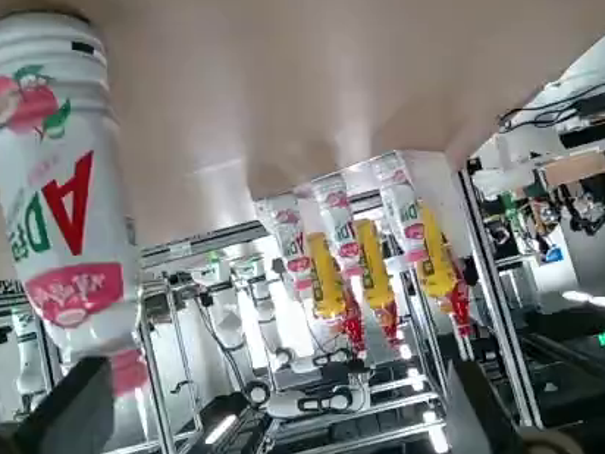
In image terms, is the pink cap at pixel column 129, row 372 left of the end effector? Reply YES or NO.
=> YES
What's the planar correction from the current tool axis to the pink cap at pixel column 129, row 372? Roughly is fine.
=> Shift 9 cm left and 6 cm down.
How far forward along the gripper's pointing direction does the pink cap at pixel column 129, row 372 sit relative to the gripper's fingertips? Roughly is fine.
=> About 12 cm, forward only.
